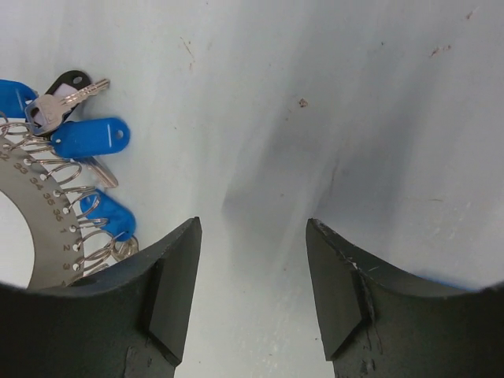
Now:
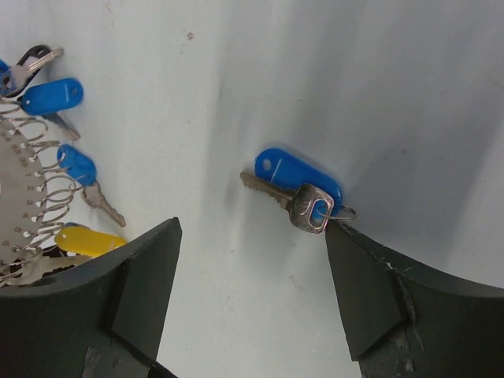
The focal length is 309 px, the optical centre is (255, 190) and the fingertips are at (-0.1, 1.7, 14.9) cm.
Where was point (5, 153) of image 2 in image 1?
[37, 205]
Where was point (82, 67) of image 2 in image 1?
[133, 107]
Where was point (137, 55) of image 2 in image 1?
[219, 109]
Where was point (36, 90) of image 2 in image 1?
[70, 127]
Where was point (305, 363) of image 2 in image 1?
out of view
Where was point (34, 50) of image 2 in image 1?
[68, 76]
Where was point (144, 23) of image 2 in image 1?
[237, 75]
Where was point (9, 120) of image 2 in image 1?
[41, 163]
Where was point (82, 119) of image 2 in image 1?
[123, 165]
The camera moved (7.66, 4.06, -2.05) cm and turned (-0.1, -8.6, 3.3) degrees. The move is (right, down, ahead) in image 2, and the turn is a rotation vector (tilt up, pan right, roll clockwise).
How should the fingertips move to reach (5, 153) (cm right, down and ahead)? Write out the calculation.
Match in image 1: (37, 205)
Lens distortion: small
Without the rotation = (37, 205) rotated by (0.1, 8.6, -3.3) degrees = (101, 213)
Shift in x = 101 - 5 = 96 px
Pixels from centre = 101 - 255 = -154 px
Depth = (focal length * move right - pixels from centre * move ahead) / shift = (309 * 7.66 - (-154) * (-2.05)) / 96 = (2366.94 - 315.7) / 96 = 2051.24 / 96 = 21.4 cm
Right of the camera ~ -17.6 cm
Down from the camera ~ -2.6 cm
From the fingertips = (right, down, depth) - fingertips = (-17.6, -2.6, 21.4) - (-0.1, 1.7, 14.9) = (-17.5, -4.3, 6.5) cm
If I closed now, would that point be between the fingertips? no
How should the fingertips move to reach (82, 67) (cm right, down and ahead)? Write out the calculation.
Match in image 1: (133, 107)
Lens distortion: small
Without the rotation = (133, 107) rotated by (0.1, 8.6, -3.3) degrees = (180, 116)
Shift in x = 180 - 82 = 98 px
Pixels from centre = 180 - 255 = -75 px
Depth = (focal length * move right - pixels from centre * move ahead) / shift = (309 * 7.66 - (-75) * (-2.05)) / 98 = (2366.94 - 153.75) / 98 = 2213.19 / 98 = 22.6 cm
Right of the camera ~ -12.8 cm
Down from the camera ~ -9.2 cm
From the fingertips = (right, down, depth) - fingertips = (-12.8, -9.2, 22.6) - (-0.1, 1.7, 14.9) = (-12.7, -10.9, 7.7) cm
If I closed now, would that point be between the fingertips? no
